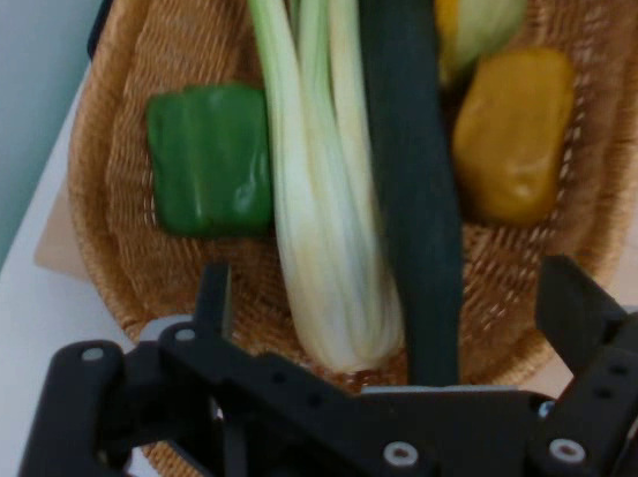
<question>How long does the yellow pepper at <513, 134> measure from end to end? [cm] Digits only.</question>
<answer>8.8</answer>
<question>Am I right that the yellow pepper at <513, 134> is wider than 7.3 centimeters? Return a boolean.</question>
<answer>False</answer>
<question>What depth would a depth sensor at the camera report for the celery stalk? [cm] Digits only.</question>
<answer>33.7</answer>
